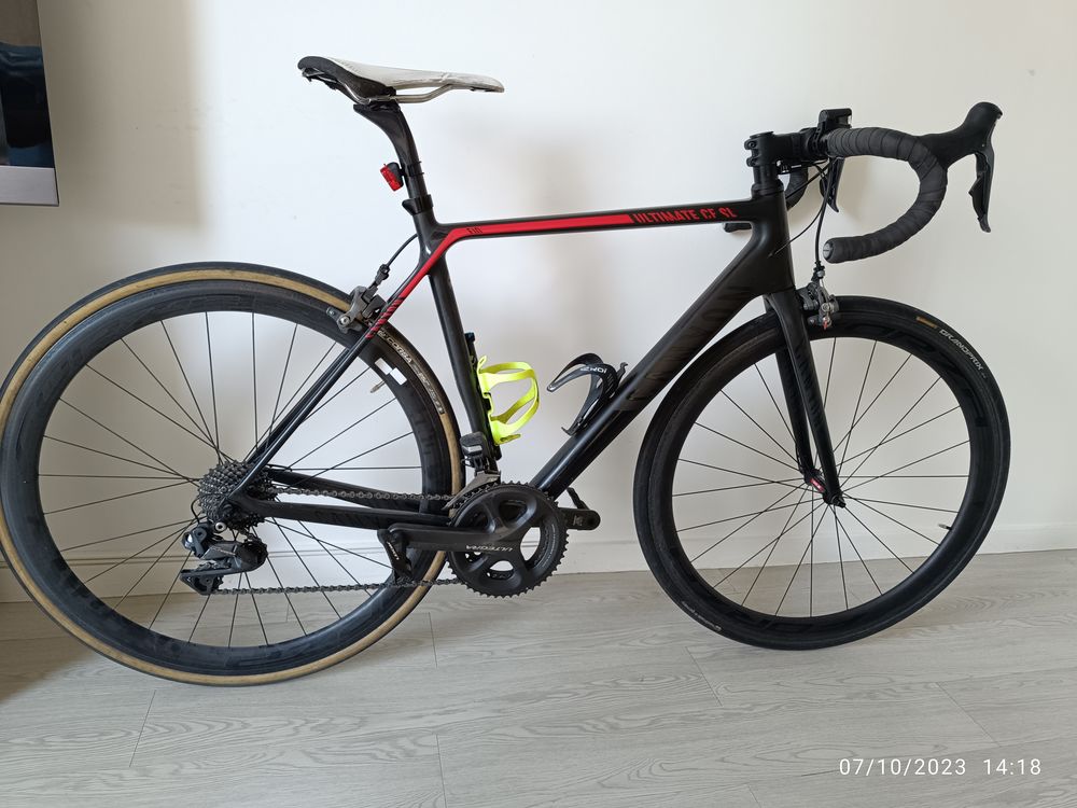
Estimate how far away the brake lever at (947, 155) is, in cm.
94.1
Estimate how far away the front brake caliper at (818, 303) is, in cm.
120.3
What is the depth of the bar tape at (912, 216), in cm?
101.5
